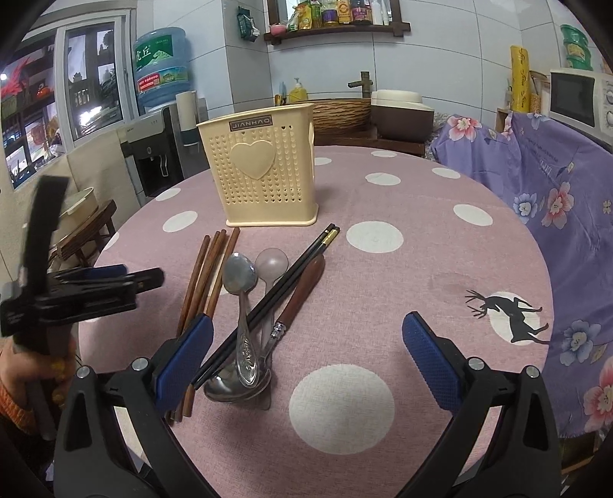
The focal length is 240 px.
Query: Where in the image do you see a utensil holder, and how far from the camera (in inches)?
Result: (264, 176), 11.0 inches
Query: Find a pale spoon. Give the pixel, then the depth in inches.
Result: (271, 262), 9.4 inches
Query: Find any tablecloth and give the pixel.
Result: (402, 276)
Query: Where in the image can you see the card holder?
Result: I don't see any card holder in this image.
